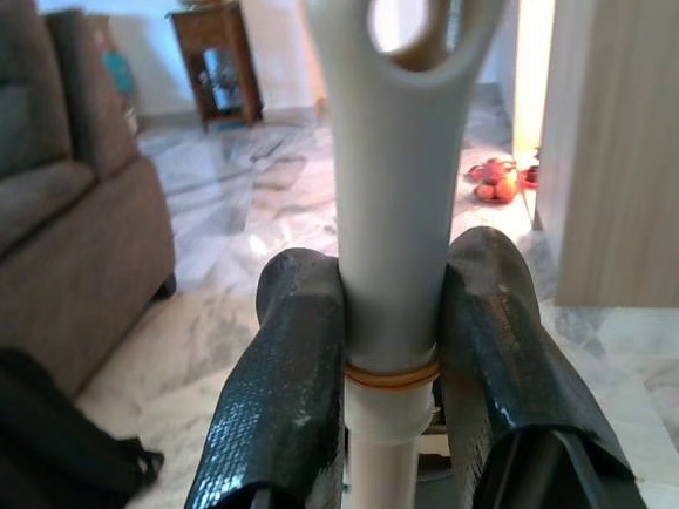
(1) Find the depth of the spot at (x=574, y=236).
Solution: Around 112 centimetres.
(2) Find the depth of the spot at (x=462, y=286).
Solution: Around 9 centimetres.
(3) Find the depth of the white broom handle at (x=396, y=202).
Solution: Around 8 centimetres.
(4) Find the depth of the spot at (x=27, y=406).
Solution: Around 87 centimetres.
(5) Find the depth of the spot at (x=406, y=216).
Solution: Around 8 centimetres.
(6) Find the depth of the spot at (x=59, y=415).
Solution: Around 92 centimetres.
